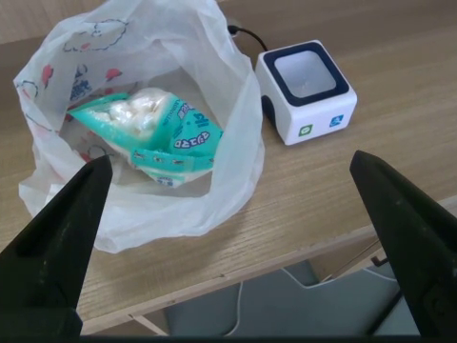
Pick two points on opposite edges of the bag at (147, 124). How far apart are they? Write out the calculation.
Actual size ≈ 22.8 cm
Opposite edges: (31, 129), (261, 120)
Apparent size = √((261 − 31)² + (129 − 120)²) = 230 px
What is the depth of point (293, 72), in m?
0.381
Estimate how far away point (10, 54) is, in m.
0.486
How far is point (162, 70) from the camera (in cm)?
44.9
